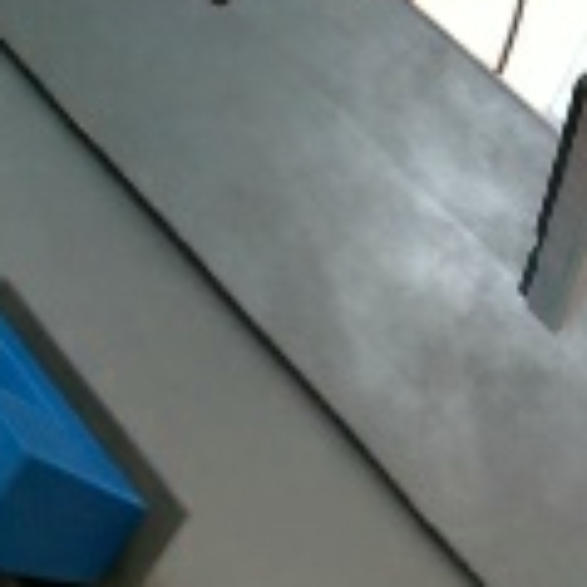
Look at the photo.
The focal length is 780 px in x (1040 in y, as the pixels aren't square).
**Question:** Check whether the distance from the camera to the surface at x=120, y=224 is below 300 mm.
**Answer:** No.

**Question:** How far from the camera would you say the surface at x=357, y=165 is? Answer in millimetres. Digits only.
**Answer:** 493

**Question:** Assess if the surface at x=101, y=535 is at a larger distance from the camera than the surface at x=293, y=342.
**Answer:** No.

